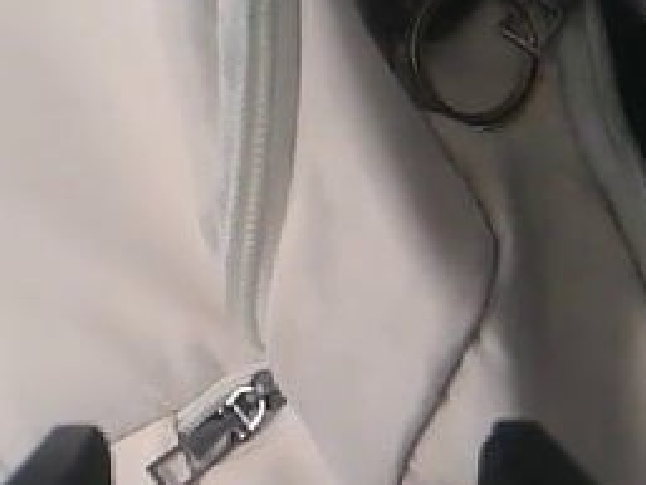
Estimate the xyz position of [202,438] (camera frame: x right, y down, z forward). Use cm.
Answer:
(-2.9, 4.7, 29.9)

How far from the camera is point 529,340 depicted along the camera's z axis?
20.1 centimetres

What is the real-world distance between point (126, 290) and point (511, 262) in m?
0.129

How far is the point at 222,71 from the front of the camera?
0.681 ft

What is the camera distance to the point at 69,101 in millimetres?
304

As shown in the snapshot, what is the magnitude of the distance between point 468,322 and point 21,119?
0.514 ft

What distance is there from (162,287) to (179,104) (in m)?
0.097

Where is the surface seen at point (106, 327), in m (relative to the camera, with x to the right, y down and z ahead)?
(-0.054, 0.021, 0.306)

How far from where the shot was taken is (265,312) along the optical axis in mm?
220

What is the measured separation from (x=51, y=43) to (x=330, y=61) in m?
0.118

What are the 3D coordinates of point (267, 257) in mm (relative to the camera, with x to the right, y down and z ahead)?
(-10, 3, 213)

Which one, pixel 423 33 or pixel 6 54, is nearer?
pixel 423 33

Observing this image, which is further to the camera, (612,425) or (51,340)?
(51,340)

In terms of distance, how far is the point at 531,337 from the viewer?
202 mm

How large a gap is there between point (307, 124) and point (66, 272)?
0.120 meters

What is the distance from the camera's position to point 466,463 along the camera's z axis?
0.683ft

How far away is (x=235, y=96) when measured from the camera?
20.6 centimetres

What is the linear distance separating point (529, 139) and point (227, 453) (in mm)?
116

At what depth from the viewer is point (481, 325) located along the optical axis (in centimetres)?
19.7

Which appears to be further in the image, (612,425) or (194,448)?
(194,448)

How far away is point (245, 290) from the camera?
0.217m
